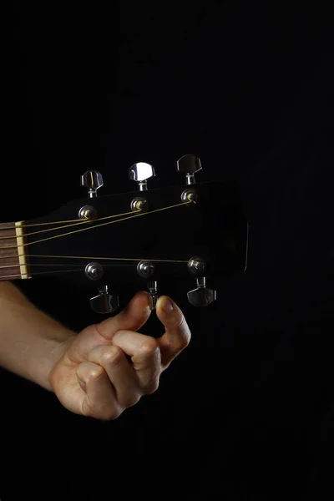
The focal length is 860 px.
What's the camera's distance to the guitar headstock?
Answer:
Approx. 0.681 m.
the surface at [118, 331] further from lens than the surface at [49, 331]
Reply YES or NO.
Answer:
NO.
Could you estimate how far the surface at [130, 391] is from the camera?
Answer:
Approx. 0.690 m.
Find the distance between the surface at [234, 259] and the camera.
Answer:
Approx. 0.677 m.
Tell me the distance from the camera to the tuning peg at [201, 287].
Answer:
Approx. 0.669 m.
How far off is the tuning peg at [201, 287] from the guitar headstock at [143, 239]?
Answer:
Approx. 0.061 m.
